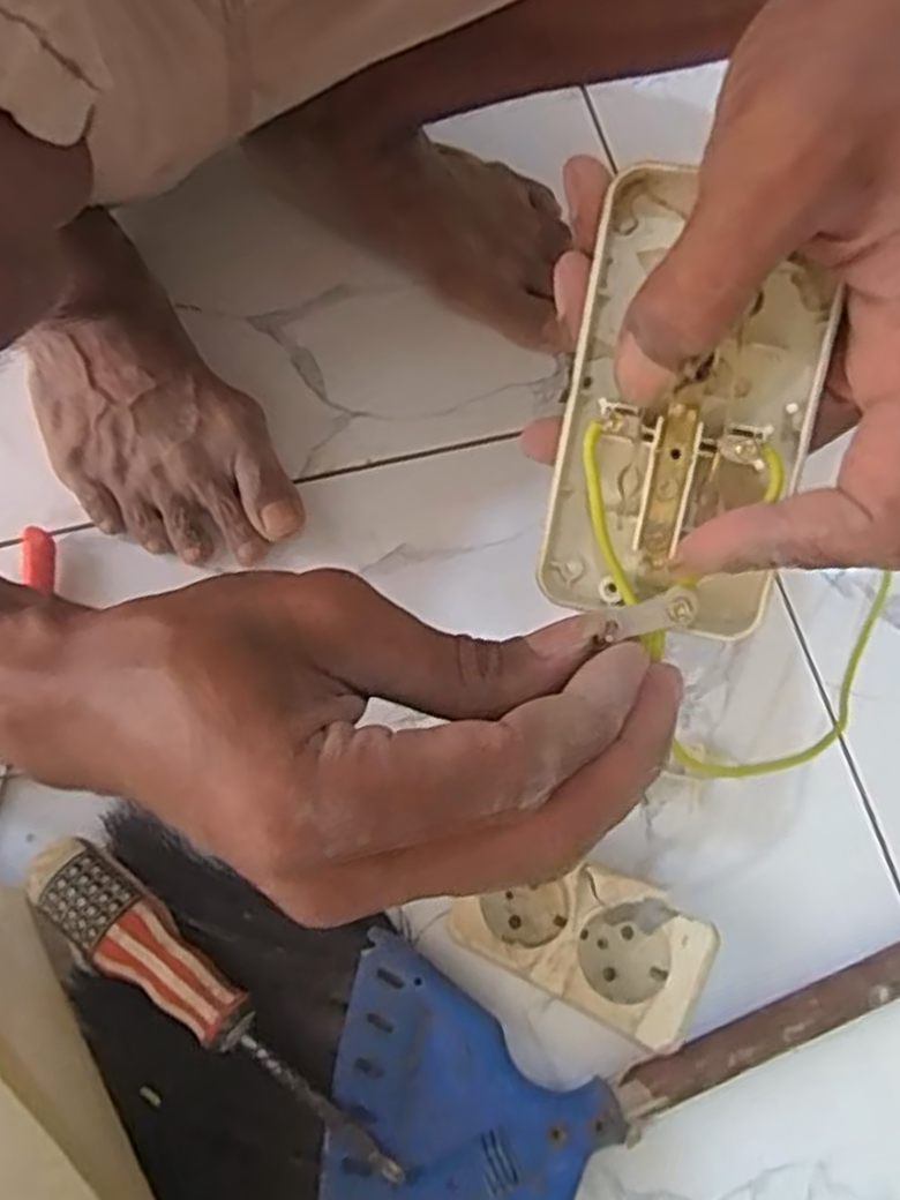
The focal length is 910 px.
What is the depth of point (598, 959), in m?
0.371
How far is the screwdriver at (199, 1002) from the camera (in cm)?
37.2
